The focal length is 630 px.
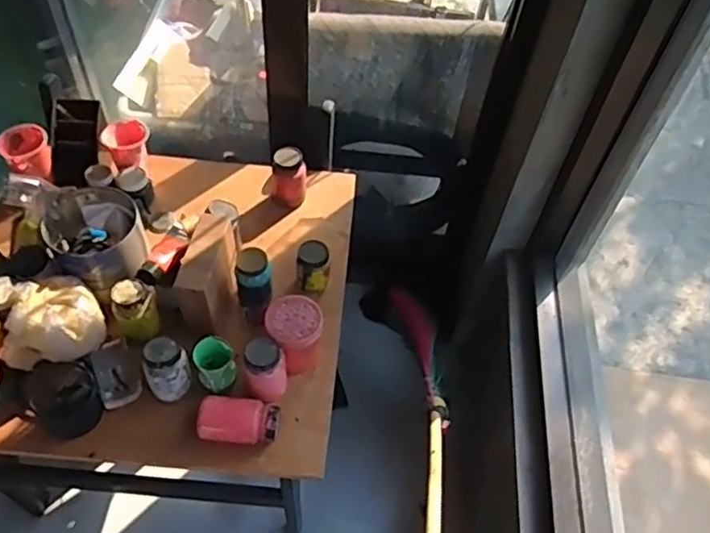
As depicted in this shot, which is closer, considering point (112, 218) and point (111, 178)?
point (112, 218)

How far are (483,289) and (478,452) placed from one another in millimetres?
379

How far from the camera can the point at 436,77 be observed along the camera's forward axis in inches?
54.40

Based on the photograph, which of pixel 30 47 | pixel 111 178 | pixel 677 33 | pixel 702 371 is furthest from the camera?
pixel 702 371

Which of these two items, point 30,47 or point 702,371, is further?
point 702,371

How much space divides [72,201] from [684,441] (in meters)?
1.543

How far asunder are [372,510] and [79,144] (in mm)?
987

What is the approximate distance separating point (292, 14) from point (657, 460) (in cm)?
138.4

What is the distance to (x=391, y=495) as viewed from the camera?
1.412 metres

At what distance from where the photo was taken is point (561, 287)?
1.282 m

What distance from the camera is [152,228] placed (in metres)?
1.223

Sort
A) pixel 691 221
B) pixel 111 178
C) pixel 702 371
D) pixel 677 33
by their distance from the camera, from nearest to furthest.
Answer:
pixel 677 33, pixel 111 178, pixel 702 371, pixel 691 221

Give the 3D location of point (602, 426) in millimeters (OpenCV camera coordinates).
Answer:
(448, 290, 1146)

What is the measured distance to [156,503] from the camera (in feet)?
4.739

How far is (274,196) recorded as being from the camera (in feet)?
4.193

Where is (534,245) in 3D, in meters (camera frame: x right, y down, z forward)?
(0.375, -0.044, 1.322)

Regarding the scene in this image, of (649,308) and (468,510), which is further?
(649,308)

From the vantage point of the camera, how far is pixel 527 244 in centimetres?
133.7

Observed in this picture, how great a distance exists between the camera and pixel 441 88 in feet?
4.574

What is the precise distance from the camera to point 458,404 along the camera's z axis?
153.0 centimetres

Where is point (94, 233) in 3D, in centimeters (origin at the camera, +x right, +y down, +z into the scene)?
(-41.3, -5.2, 100.7)

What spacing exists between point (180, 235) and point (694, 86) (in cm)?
222.9

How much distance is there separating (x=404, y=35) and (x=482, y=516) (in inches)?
40.71
